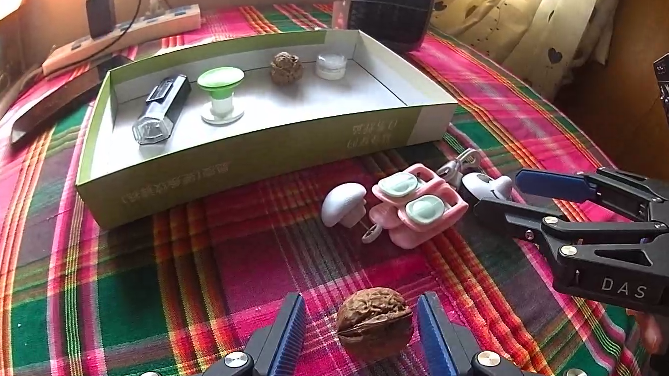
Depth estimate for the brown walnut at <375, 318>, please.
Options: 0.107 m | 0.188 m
0.107 m
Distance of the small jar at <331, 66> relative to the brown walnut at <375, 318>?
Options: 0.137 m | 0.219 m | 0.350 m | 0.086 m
0.219 m
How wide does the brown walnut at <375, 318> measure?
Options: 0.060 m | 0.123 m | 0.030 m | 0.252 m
0.030 m
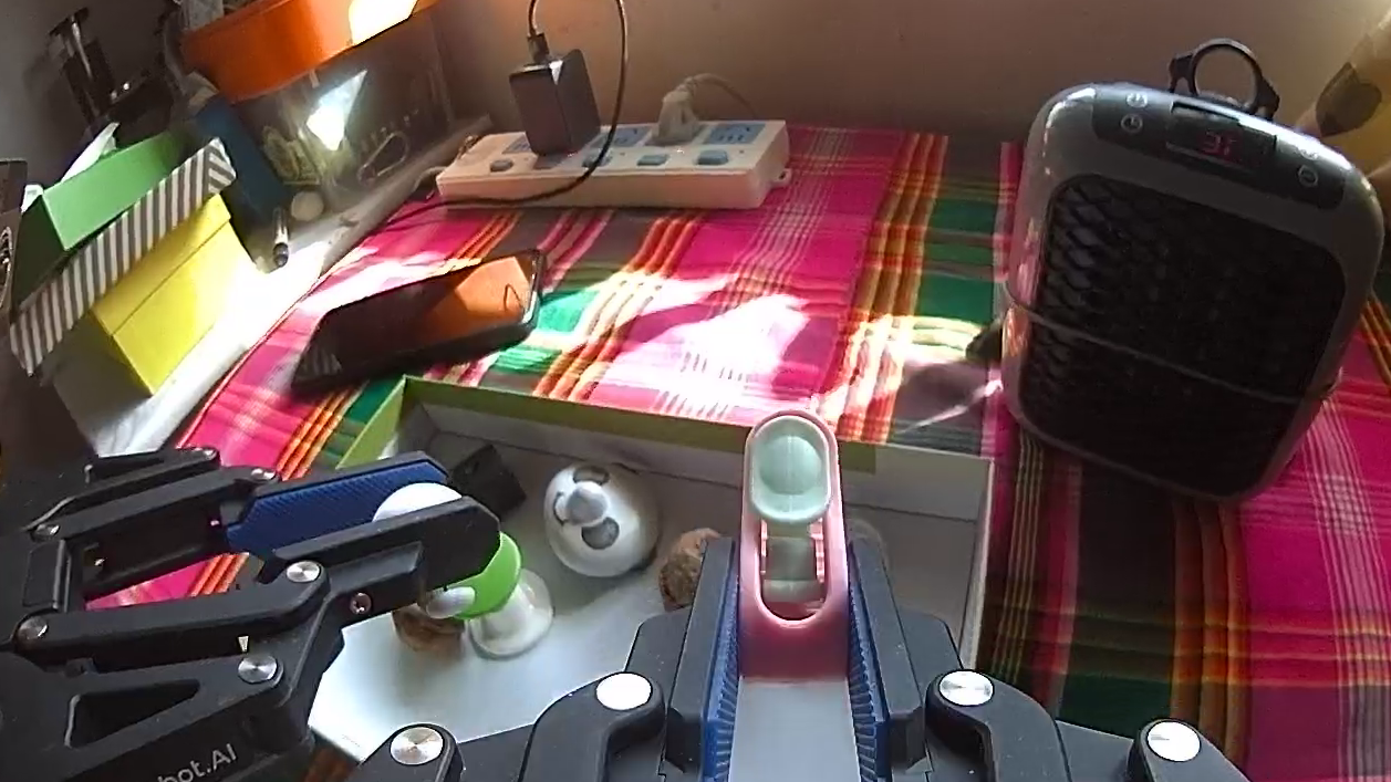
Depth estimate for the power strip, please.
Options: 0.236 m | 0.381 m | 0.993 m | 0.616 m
0.381 m
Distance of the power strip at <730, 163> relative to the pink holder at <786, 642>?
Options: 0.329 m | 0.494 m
0.329 m
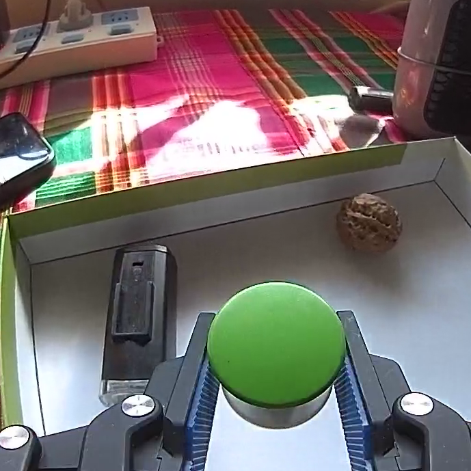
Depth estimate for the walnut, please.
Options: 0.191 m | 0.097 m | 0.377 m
0.191 m
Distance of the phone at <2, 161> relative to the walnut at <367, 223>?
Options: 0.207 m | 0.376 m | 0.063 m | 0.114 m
0.207 m
